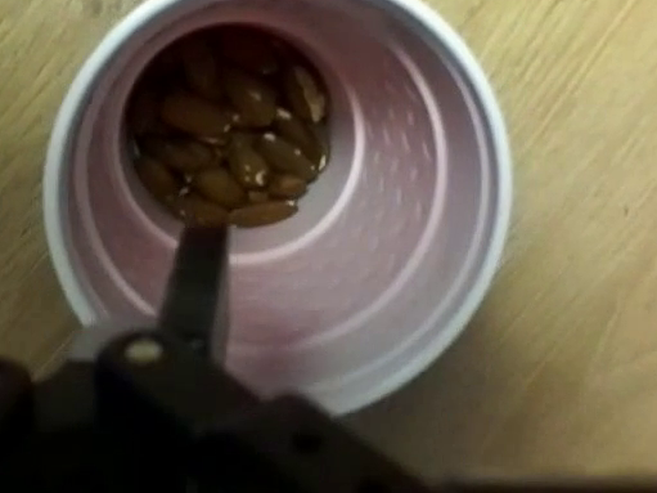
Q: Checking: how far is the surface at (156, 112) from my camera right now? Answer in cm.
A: 26.9 centimeters
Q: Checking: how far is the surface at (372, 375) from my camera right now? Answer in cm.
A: 22.1 centimeters
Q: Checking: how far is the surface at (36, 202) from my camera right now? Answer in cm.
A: 29.5 centimeters
